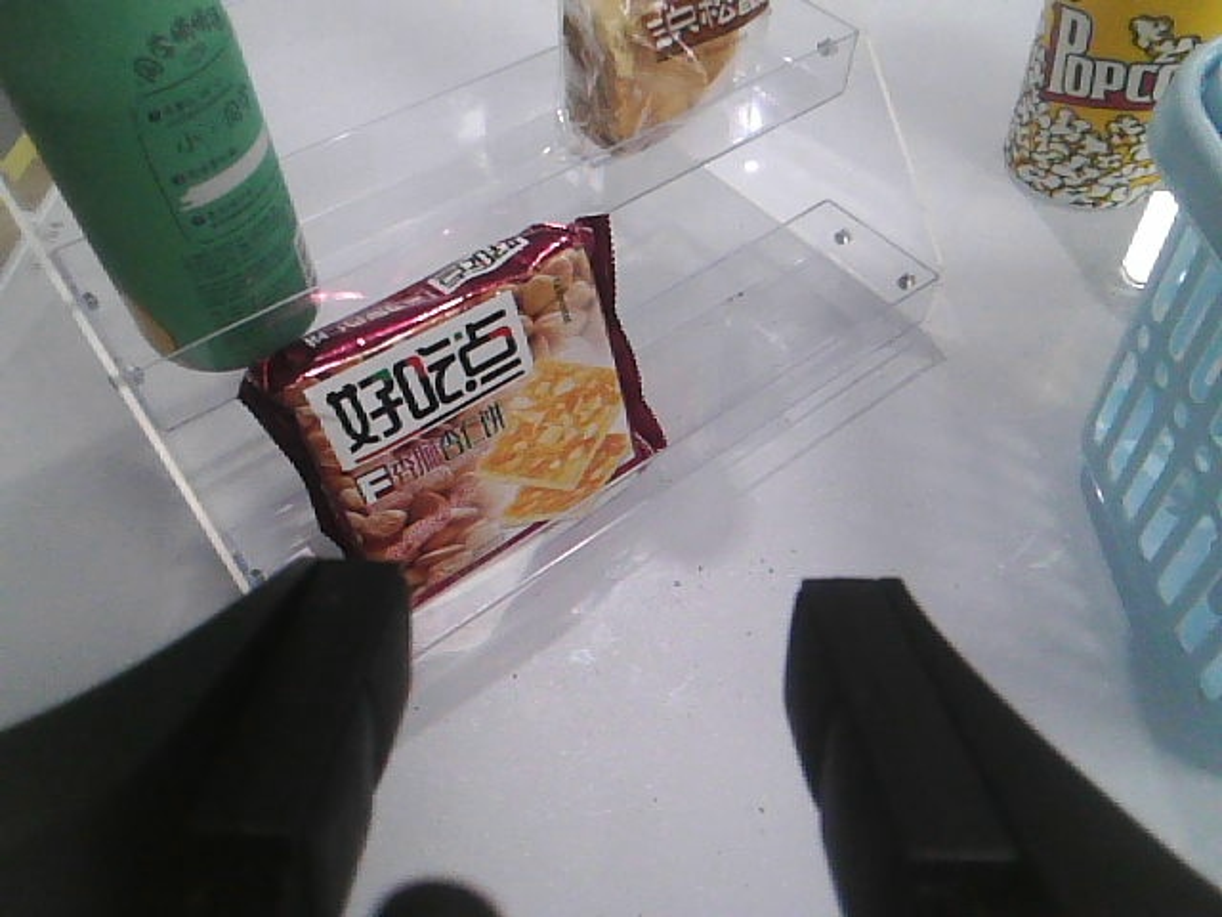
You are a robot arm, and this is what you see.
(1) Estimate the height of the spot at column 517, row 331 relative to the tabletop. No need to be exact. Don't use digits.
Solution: One hundred nine millimetres
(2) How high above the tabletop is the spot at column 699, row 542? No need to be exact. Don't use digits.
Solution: Zero millimetres
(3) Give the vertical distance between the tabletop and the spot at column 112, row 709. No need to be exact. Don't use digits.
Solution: Two hundred eighty-two millimetres
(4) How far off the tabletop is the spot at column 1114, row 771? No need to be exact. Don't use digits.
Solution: Zero millimetres
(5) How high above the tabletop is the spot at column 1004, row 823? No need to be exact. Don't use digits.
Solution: Two hundred eighty-two millimetres
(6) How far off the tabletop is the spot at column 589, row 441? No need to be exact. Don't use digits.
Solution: Forty-six millimetres
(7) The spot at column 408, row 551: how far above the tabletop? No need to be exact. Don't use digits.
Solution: Fifty millimetres
